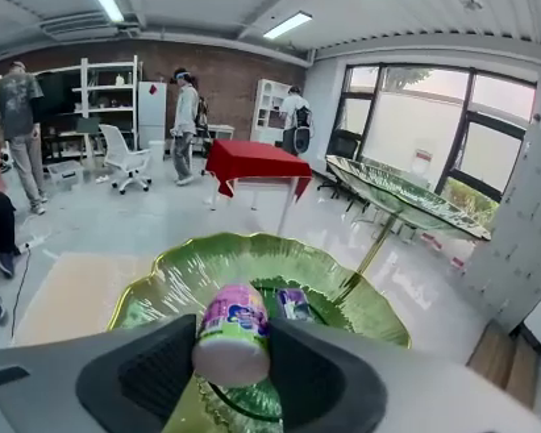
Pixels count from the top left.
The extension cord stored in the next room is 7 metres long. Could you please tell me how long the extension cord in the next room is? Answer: The extension cord is 7 metres long.
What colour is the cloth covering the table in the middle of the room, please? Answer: Red
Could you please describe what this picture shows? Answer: A gripper holds a small container over a green, gold-rimmed dish in a bright workroom with large windows, where several people are standing in the background.
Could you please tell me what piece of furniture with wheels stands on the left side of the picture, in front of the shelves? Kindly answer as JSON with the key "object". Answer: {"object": "office chair"}
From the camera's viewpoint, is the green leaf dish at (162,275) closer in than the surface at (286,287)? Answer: Yep
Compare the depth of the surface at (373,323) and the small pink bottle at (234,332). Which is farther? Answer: The surface at (373,323)
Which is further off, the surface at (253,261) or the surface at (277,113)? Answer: The surface at (277,113)
